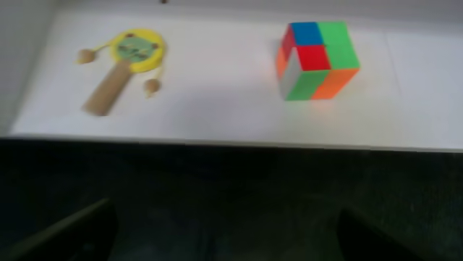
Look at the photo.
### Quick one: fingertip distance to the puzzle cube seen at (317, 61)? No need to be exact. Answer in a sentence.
The straight-line distance between the gripper tips and the puzzle cube seen at (317, 61) is 6 in.

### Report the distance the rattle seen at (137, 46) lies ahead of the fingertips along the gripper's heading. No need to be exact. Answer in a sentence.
The fingertips would draw even with the rattle seen at (137, 46) after a forward move of 7 in.

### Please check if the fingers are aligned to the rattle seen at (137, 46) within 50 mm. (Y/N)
N

